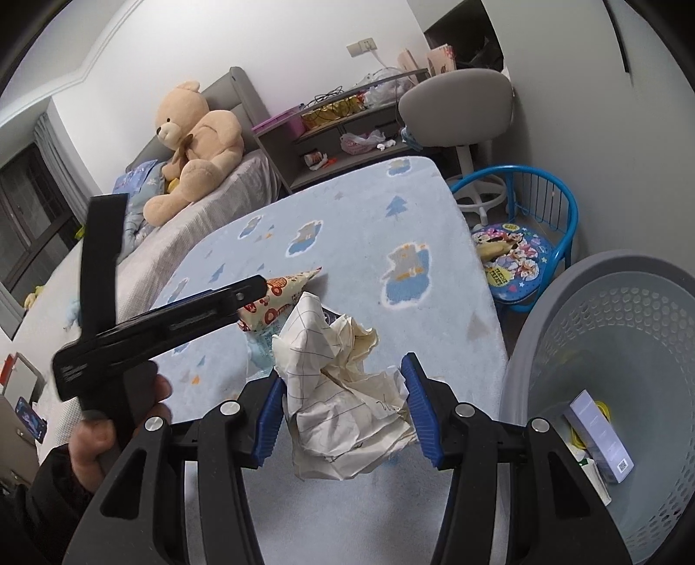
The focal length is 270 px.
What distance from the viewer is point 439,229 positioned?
0.288m

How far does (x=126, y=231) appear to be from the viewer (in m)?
1.207

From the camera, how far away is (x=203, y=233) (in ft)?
2.862

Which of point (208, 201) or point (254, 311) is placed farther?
point (208, 201)

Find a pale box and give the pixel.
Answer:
[602, 435]

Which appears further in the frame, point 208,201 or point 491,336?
point 208,201

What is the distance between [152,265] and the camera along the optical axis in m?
0.659

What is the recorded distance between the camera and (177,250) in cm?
75.3

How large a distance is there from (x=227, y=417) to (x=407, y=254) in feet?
0.815

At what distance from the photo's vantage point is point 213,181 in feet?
3.258

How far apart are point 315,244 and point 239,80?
1.649m

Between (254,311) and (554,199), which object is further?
(554,199)

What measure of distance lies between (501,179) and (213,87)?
5.741 feet

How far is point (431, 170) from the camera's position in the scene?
1.321 ft

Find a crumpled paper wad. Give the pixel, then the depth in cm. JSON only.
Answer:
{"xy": [343, 391], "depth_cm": 9.9}

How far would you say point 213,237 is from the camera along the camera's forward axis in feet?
2.149

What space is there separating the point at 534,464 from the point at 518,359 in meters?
0.103

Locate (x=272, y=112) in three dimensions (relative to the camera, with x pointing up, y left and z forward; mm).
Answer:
(1212, 513, 1465)

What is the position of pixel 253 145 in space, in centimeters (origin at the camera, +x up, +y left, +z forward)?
(90.5, 58.9, 140.9)
